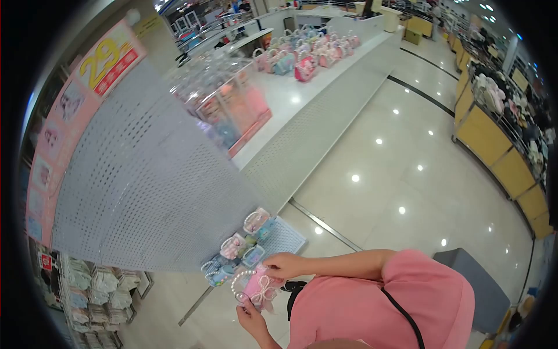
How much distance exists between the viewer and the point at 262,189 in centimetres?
103.6

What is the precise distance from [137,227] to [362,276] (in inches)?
26.02

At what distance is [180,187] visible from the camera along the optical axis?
0.493 meters

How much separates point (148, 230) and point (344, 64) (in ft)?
4.665

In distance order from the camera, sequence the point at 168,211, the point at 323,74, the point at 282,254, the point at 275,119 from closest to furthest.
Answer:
the point at 282,254 < the point at 168,211 < the point at 275,119 < the point at 323,74

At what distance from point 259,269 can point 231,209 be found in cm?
42.2

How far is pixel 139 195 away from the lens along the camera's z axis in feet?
1.203

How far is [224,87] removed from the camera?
0.526m

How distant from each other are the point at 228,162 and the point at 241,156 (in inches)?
5.25

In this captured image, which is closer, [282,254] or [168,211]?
[282,254]

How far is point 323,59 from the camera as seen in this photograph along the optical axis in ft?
3.081

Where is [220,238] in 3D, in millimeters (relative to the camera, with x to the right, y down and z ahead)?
(-362, 274, 859)

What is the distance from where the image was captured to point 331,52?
0.903 meters

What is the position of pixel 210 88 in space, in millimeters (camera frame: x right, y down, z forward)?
(-270, -332, 498)

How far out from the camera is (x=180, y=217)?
55.3cm

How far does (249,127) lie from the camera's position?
74.4 cm

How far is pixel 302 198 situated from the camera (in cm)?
174.3

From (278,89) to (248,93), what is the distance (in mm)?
342

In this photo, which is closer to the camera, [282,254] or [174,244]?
[282,254]

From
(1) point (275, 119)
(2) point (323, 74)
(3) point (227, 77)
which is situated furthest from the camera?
(2) point (323, 74)

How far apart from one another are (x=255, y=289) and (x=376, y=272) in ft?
1.113

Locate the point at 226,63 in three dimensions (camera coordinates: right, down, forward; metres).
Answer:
(-0.251, -0.491, 0.552)
